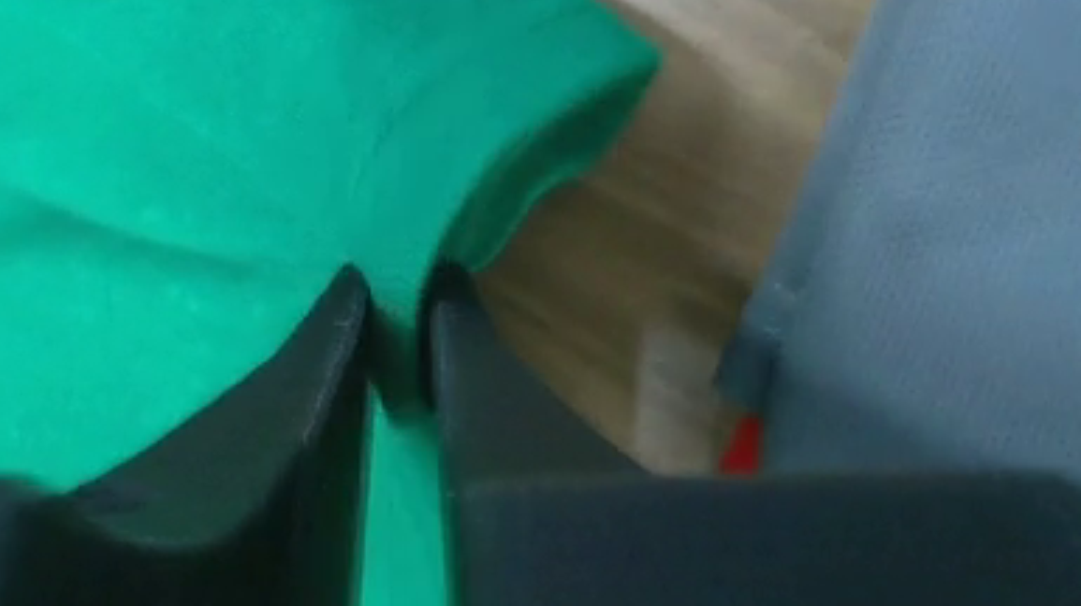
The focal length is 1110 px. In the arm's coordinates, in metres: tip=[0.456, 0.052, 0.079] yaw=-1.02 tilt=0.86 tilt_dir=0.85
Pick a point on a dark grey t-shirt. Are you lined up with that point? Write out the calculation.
Dark grey t-shirt: pixel (1057, 26)
Spot straight below the gripper: (521, 227)
Offset right in the picture: about 0.081 m
Offset up in the picture: about 0.033 m
Picture right, in the arm's axes = (cos(yaw), sin(yaw)) = (cos(-1.02), sin(-1.02)) = (0.523, -0.852)
Picture up, in the arm's axes = (-sin(yaw), cos(yaw)) = (0.852, 0.523)
Move = offset right * picture right + offset up * picture up = 0.081 * (0.523, -0.852) + 0.033 * (0.852, 0.523) = (0.070, -0.052) m
Goal = tip + move = (0.456, 0.052) + (0.070, -0.052) = (0.526, 0.000) m
Length of the move = sqrt(0.070^2 + (-0.052)^2) = 0.087 m
Lined up (within 0.02 m)? 0.087 >= 0.02, so no
